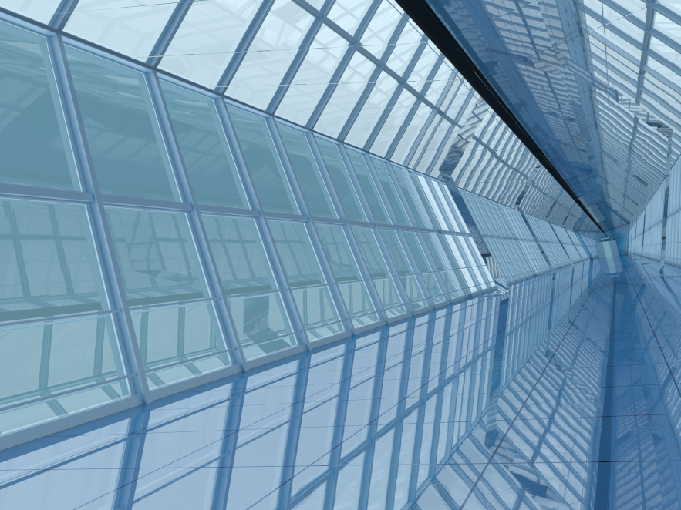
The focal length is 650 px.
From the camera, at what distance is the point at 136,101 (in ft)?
151

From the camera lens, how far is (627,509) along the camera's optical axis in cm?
293

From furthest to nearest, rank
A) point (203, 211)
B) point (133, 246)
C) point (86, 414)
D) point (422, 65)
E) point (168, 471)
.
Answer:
point (133, 246), point (203, 211), point (422, 65), point (86, 414), point (168, 471)

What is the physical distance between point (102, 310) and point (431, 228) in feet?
98.2

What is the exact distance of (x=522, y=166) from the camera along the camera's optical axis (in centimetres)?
2015

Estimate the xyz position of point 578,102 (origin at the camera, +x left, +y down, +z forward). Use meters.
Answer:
(-4.73, -2.96, 12.72)

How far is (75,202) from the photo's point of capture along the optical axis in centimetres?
752

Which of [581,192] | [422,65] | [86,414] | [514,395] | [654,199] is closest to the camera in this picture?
[514,395]

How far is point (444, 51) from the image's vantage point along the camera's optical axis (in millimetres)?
8135

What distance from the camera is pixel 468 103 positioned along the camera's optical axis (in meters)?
11.1

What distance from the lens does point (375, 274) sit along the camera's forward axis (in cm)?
3292

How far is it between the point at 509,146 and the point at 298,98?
21.9ft

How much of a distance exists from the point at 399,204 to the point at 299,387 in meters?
30.3

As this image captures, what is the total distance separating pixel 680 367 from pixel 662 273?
16.9 m

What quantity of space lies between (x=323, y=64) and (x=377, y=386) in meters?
4.44

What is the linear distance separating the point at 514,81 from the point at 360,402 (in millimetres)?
6114

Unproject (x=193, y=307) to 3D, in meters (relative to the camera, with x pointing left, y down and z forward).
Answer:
(8.61, 2.86, 40.59)

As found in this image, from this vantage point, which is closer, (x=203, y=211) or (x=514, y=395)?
(x=514, y=395)

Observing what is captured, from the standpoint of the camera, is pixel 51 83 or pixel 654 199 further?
pixel 51 83

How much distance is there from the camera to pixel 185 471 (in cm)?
436

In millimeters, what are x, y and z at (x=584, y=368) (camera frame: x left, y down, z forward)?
(-2137, 936, 6275)

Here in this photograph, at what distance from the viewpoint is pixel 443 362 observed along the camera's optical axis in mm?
7784

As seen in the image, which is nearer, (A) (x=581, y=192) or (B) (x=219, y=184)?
(A) (x=581, y=192)
